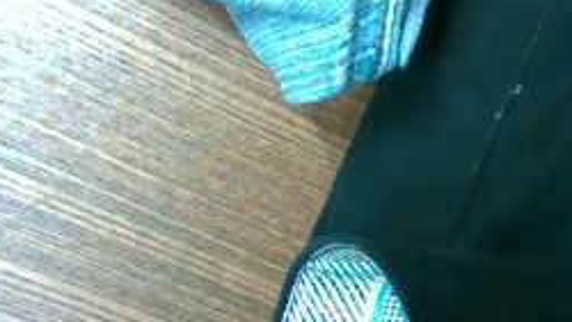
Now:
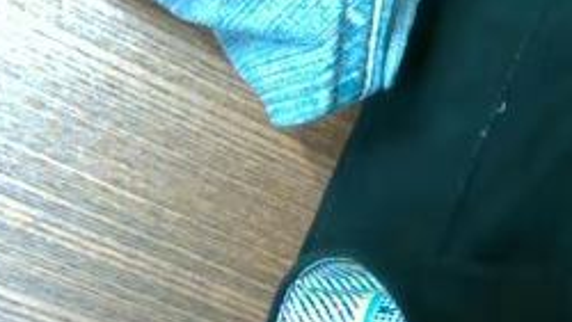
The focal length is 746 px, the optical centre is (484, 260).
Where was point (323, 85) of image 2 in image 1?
[339, 62]
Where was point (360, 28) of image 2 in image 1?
[377, 5]
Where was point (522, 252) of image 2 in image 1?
[536, 235]
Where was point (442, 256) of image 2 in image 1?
[455, 239]
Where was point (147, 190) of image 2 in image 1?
[159, 168]
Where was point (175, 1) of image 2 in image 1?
out of view
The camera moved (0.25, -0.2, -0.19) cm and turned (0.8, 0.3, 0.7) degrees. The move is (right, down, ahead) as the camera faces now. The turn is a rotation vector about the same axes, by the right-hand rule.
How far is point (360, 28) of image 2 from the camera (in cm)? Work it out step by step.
In image 1: (377, 5)
Lens distortion: small
With the camera's turn undone = (377, 5) rotated by (-0.8, -0.3, -0.7) degrees = (370, 18)
Shift in x = 370 − 360 = 10 px
Pixels from centre = 370 − 484 = -114 px
Depth = (focal length × move right − pixels from centre × move ahead) / shift = (746 × 0.25 − (-114) × (-0.19)) / 10 = (186.5 − 21.66) / 10 = 164.84 / 10 = 16.5 cm
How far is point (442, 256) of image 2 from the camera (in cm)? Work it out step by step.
In image 1: (455, 239)
Lens distortion: small
With the camera's turn undone = (455, 239) rotated by (-0.8, -0.3, -0.7) degrees = (451, 250)
Shift in x = 451 − 442 = 9 px, too small to triangulate
Depth ≈ 20.9 cm
